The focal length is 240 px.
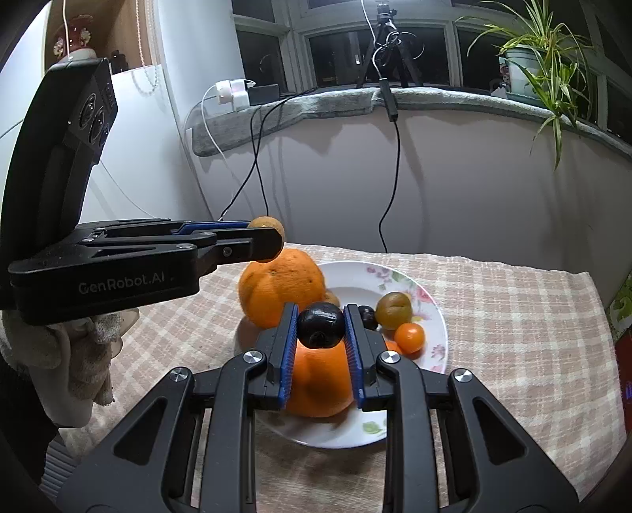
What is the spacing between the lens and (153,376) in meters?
0.195

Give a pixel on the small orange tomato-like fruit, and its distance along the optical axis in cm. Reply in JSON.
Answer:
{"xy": [410, 337], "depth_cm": 16.1}

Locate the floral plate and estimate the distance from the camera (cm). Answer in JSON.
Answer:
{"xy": [437, 328], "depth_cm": 17.2}

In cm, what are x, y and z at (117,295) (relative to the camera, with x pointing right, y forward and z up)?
(-6.6, 5.9, -1.5)

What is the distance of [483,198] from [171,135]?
0.678m

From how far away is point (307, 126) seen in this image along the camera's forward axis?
38.6 centimetres

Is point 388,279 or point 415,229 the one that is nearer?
point 388,279

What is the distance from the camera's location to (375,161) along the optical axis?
0.385m

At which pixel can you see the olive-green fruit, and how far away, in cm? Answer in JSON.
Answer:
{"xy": [393, 311], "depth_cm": 18.5}

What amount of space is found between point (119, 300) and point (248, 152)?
467mm

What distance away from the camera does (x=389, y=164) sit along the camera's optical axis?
0.378 meters

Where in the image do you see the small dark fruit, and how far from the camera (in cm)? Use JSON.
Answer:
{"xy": [368, 316], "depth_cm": 19.9}

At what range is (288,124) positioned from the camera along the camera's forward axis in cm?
38.6

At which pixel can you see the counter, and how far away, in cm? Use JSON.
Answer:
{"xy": [514, 316], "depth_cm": 18.6}

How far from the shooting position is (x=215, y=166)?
519 mm

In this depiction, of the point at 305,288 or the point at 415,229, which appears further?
the point at 415,229

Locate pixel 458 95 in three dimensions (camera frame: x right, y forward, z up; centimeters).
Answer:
(20.4, 25.8, 22.5)

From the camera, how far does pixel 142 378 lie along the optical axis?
19.2cm

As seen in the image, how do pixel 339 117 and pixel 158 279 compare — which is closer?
pixel 158 279

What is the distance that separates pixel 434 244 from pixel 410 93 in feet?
0.923

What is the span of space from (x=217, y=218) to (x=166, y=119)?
31.1 centimetres

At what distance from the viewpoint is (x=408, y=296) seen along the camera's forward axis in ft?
0.686
